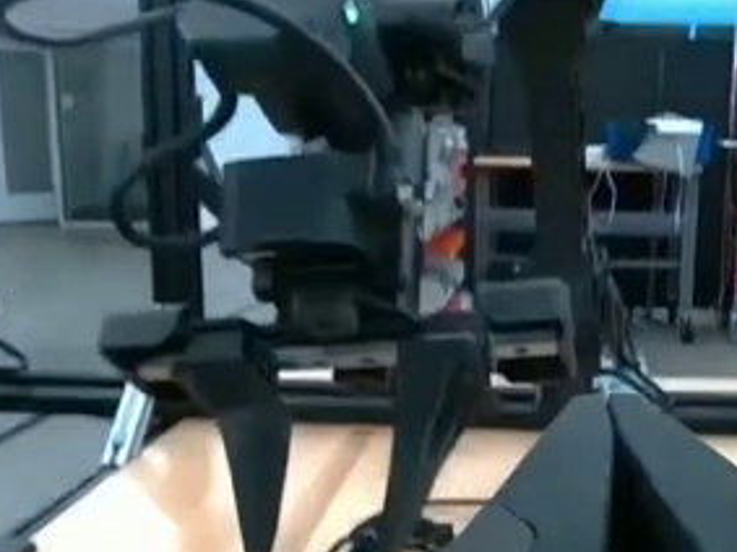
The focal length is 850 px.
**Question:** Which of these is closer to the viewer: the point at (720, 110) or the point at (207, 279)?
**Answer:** the point at (207, 279)

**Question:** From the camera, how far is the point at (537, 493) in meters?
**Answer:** 0.074 m

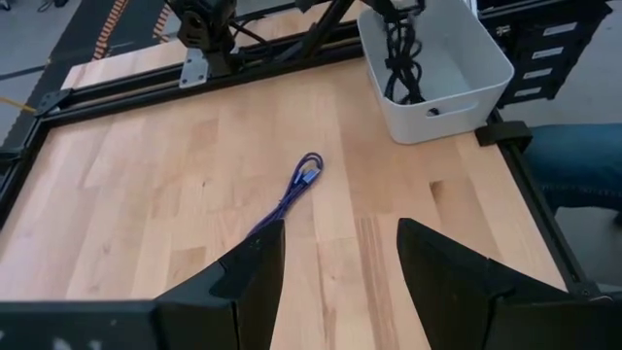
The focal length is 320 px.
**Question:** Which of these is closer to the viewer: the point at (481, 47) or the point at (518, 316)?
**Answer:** the point at (518, 316)

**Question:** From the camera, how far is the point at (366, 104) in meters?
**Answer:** 0.456 m

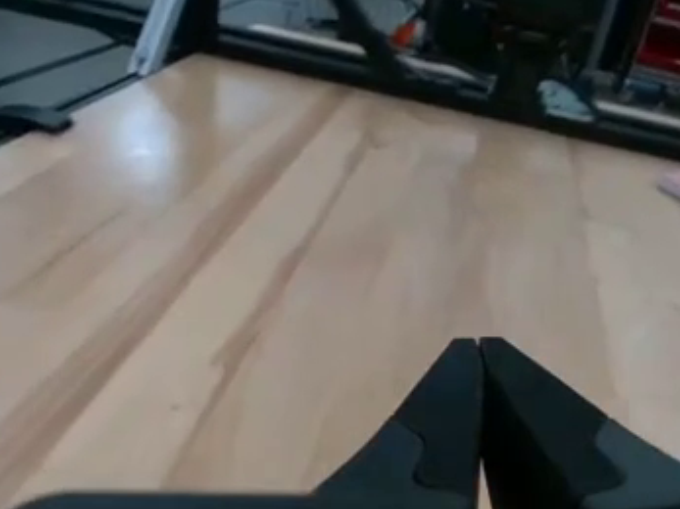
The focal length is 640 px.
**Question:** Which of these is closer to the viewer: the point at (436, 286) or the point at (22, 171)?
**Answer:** the point at (436, 286)

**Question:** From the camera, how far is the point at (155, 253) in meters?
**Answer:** 0.369 m

